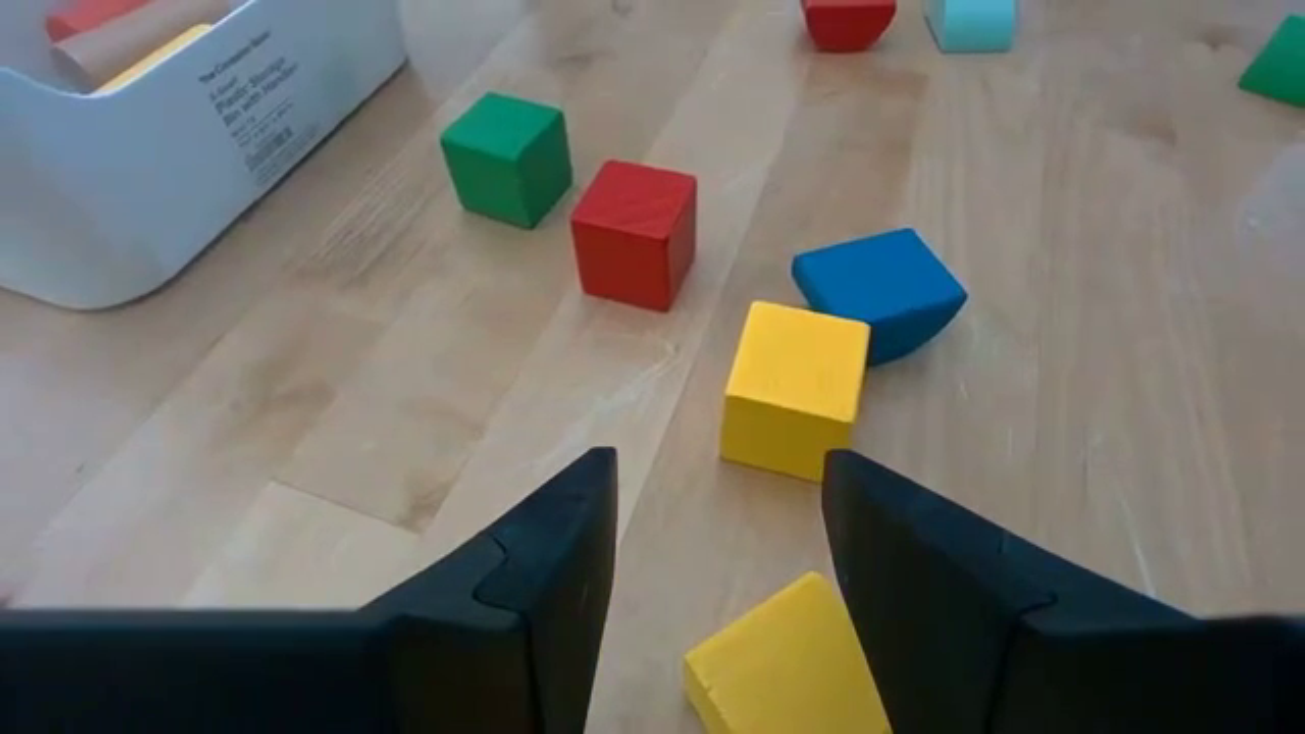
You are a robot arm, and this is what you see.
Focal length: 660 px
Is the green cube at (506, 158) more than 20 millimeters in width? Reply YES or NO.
YES
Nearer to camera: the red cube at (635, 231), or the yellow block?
Should be the yellow block.
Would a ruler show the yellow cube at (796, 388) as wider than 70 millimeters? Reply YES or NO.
NO
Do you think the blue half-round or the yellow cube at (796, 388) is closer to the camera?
Should be the yellow cube.
